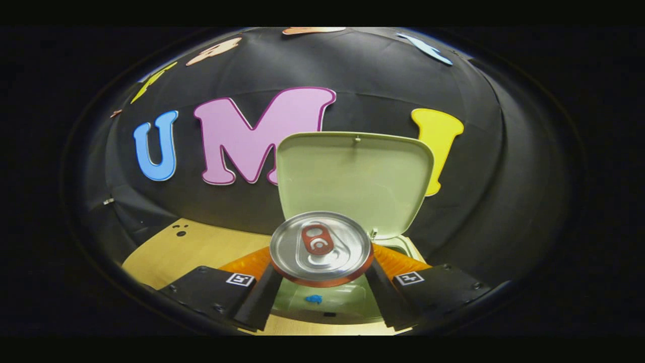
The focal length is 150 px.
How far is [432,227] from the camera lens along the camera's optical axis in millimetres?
489

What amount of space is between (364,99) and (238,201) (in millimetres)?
473

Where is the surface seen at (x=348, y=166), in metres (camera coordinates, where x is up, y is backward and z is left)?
(0.040, -0.193, -0.033)

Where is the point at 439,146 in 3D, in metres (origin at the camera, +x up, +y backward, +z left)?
(0.148, -0.299, -0.323)

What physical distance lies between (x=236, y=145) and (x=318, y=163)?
264 millimetres

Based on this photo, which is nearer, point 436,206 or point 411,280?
point 411,280

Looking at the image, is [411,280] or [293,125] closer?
[411,280]

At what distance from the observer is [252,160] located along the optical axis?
346 mm

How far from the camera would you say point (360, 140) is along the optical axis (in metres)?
0.17

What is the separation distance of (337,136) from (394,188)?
11.2cm

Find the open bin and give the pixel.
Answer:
[347,302]

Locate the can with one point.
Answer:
(321, 250)

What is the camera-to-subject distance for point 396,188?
199 millimetres

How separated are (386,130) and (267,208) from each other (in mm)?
408

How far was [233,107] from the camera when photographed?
25.5 centimetres

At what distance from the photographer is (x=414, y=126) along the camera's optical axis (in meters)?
0.28

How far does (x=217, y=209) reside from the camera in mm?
455

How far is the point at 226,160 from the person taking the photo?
1.120ft

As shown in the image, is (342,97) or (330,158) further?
(342,97)
